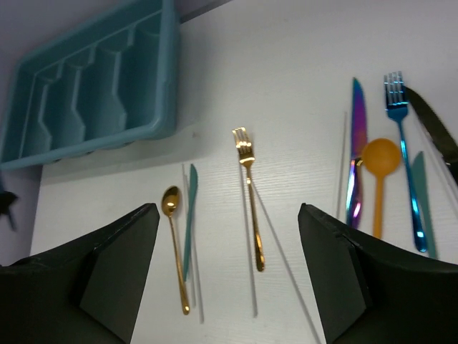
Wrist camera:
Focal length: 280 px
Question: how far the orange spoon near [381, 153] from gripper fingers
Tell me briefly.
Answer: About 267 millimeters.

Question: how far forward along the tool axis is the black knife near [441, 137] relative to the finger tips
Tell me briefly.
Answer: About 156 millimeters, forward only.

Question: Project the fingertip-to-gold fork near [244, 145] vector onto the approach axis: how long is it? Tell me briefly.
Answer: It's 237 millimeters.

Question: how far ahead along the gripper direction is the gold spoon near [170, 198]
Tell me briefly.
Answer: About 198 millimeters, forward only.

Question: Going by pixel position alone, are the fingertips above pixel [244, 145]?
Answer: No.

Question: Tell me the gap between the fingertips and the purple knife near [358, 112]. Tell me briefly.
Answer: 296 millimeters.

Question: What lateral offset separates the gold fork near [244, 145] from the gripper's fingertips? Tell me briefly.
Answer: Probably 26 millimeters right.

